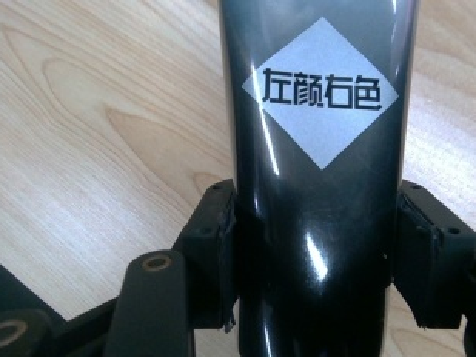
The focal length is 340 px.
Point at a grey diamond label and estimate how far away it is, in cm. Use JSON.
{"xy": [318, 86], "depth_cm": 7.1}
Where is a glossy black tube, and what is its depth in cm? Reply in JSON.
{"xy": [318, 54], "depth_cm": 7.1}
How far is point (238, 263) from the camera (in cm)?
8.5
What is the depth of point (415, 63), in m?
0.163
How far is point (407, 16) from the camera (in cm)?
7.3
